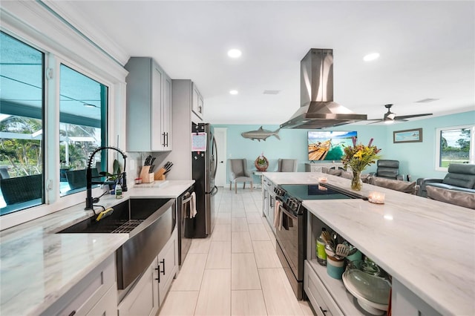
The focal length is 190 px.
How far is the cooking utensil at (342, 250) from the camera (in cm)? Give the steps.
Opposite edges: (335, 250), (350, 250)
Real span: about 10.8 cm
Apparent span = 350 - 335 = 15 px
Depth = focal length * real span / apparent span = 190 * 10.8 / 15 = 136.8 cm
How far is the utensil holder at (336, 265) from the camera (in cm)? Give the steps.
Opposite edges: (334, 256), (334, 279)
Real span: about 16.8 cm
Apparent span = 279 - 256 = 23 px
Depth = focal length * real span / apparent span = 190 * 16.8 / 23 = 138.8 cm
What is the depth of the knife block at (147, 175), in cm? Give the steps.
Opposite edges: (146, 165), (146, 183)
Real span: about 23.3 cm
Apparent span = 183 - 165 = 18 px
Depth = focal length * real span / apparent span = 190 * 23.3 / 18 = 245.9 cm
